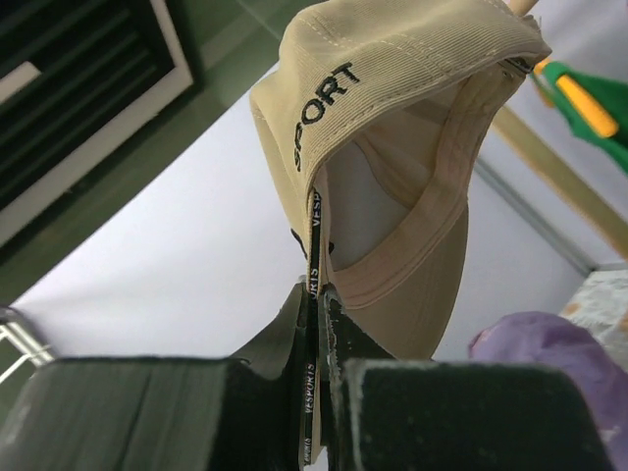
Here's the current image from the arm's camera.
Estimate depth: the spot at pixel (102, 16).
68.3 in

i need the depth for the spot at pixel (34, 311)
33.1 in

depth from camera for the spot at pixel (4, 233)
86.6 in

